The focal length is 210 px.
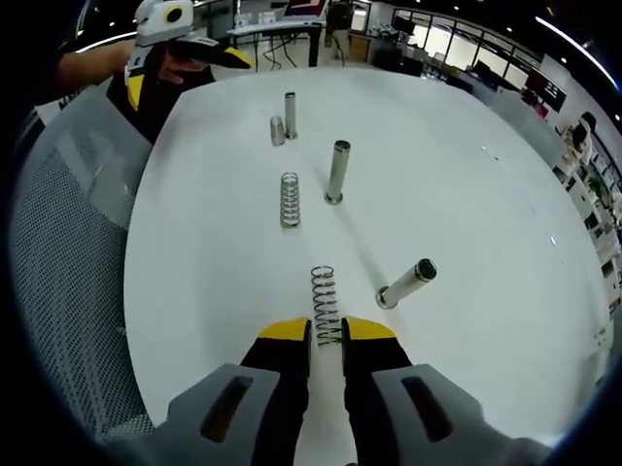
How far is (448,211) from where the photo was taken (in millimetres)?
185

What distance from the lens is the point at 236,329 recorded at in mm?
115

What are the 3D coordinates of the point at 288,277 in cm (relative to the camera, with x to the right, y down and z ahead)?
(-2.2, 3.3, 13.9)

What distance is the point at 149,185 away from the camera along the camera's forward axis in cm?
18.1

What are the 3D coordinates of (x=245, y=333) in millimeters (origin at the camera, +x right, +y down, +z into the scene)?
(-48, 67, 114)

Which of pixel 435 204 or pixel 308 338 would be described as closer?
pixel 308 338

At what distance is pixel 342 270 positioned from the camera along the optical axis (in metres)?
0.144

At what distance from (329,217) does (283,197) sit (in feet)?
0.144

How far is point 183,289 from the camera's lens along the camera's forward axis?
0.409 feet

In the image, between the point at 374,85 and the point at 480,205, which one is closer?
the point at 480,205

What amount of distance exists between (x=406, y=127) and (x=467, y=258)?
0.227 meters

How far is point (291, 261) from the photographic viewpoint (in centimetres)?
14.5

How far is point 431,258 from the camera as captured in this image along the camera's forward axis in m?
0.154

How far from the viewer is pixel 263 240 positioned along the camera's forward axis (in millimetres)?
153

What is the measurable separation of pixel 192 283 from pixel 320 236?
0.345ft

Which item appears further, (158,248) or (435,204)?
(435,204)

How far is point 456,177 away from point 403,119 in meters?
0.146
